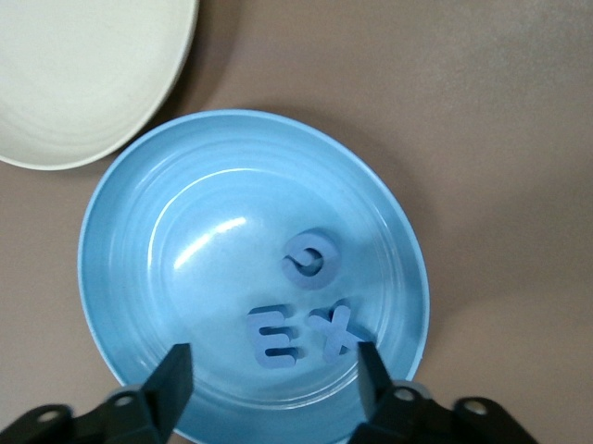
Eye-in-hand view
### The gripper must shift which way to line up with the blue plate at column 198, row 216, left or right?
Left

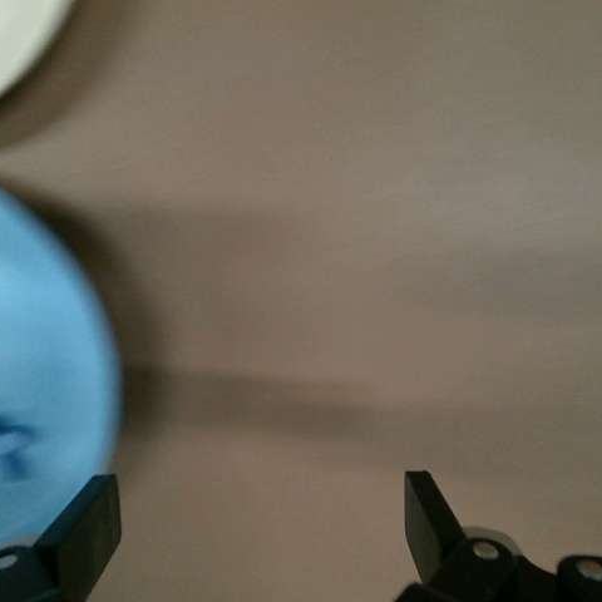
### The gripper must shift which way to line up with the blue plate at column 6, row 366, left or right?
Left

